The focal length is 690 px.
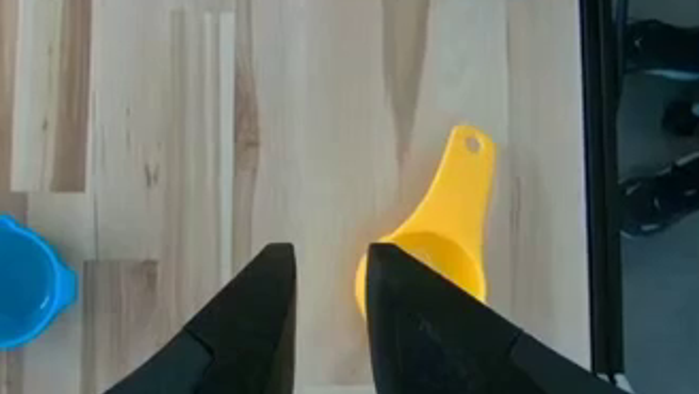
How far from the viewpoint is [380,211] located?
435 mm

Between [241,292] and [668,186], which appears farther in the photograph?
[668,186]

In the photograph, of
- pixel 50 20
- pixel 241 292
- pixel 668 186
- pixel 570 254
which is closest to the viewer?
pixel 241 292

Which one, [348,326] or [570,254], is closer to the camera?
[348,326]

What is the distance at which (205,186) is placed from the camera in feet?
1.357

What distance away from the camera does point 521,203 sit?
454 millimetres

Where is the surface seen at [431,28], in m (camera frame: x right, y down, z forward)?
(0.052, -0.108, 0.445)

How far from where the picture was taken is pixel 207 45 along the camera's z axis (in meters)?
0.416

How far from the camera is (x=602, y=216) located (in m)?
0.465

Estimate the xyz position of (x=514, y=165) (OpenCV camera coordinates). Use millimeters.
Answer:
(104, -21, 454)

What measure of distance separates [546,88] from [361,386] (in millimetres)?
224

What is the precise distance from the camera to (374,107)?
1.432 ft

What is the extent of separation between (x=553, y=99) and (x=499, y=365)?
1.360 feet

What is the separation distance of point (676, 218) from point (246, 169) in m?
1.130

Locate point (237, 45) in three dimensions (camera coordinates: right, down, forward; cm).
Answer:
(-7.0, -9.4, 42.0)

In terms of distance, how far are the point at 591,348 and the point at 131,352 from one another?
0.287 meters

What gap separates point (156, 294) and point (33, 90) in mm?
144

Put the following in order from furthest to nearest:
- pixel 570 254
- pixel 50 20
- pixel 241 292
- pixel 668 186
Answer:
1. pixel 668 186
2. pixel 570 254
3. pixel 50 20
4. pixel 241 292

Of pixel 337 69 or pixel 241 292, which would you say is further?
pixel 337 69

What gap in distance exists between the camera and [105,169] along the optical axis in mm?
402

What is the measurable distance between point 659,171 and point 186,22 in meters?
1.198

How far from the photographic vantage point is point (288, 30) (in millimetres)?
427

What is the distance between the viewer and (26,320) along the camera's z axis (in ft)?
1.195
